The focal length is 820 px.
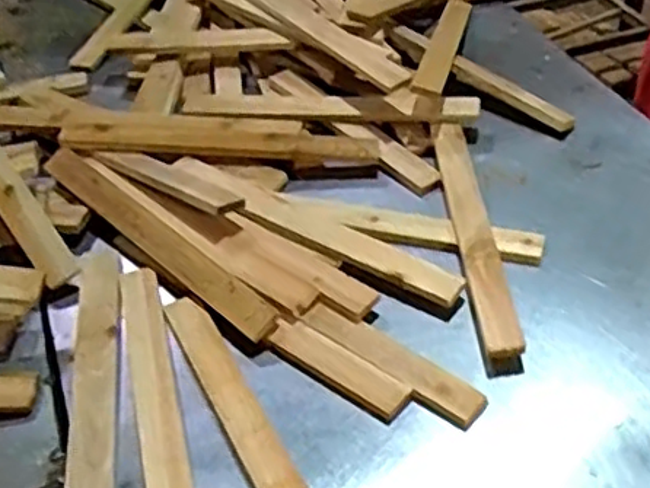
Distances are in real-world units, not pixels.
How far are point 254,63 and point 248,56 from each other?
20 mm

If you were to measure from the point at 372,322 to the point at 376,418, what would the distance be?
0.525ft

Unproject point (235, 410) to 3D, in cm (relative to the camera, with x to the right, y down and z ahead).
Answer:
(-10.3, 19.2, 94.7)

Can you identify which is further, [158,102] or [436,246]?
[158,102]

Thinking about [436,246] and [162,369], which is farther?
[436,246]

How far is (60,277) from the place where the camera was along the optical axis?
3.584 feet

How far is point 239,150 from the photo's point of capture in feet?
4.286

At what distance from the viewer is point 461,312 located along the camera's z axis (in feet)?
3.370

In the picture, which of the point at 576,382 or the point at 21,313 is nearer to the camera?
the point at 576,382

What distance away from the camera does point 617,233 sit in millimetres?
1134

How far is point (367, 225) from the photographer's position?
3.812ft

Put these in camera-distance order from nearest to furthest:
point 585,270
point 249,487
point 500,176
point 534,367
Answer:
1. point 249,487
2. point 534,367
3. point 585,270
4. point 500,176

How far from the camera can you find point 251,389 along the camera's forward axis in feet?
3.165

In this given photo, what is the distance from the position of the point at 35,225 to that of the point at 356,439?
1.773ft

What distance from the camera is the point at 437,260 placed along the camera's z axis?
3.646ft

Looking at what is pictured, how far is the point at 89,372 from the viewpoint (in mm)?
1007

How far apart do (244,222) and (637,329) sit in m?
0.541

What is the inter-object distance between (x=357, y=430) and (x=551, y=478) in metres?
0.221

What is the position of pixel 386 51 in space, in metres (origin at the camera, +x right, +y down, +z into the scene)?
(0.105, -0.324, 1.385)

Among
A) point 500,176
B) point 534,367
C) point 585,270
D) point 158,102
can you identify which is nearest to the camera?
point 534,367

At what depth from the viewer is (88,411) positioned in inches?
37.87

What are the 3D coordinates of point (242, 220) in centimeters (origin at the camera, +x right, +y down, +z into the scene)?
(-11.2, -3.2, 113.4)

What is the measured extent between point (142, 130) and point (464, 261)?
0.589 meters
